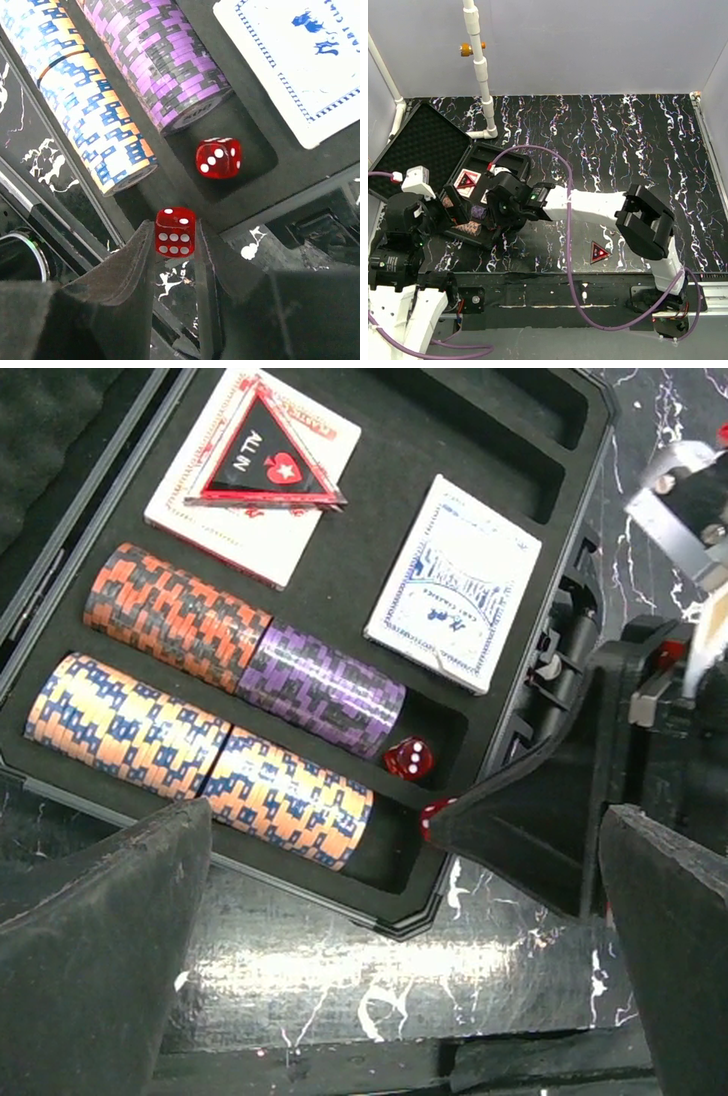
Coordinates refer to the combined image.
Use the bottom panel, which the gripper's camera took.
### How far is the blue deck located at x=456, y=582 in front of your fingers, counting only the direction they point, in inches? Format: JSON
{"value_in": 7.1}

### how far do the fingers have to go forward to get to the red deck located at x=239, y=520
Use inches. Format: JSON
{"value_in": 6.9}

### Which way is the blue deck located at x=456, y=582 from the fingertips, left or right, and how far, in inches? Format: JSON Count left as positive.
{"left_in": -0.9}

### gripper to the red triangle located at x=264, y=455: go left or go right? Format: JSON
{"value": "left"}

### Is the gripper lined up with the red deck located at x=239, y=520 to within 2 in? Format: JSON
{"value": false}

